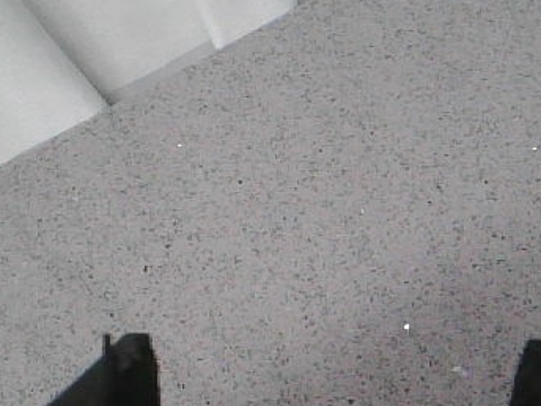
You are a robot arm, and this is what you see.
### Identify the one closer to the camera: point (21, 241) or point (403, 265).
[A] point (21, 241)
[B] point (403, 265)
B

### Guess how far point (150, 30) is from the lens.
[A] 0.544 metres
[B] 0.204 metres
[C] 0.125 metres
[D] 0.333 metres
A

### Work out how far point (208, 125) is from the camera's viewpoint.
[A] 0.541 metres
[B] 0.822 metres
A

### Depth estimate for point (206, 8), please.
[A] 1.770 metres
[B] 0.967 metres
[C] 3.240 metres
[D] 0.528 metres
D

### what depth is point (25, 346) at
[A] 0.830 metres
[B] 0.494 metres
B

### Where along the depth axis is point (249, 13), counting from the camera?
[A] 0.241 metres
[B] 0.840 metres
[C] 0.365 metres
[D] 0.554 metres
D

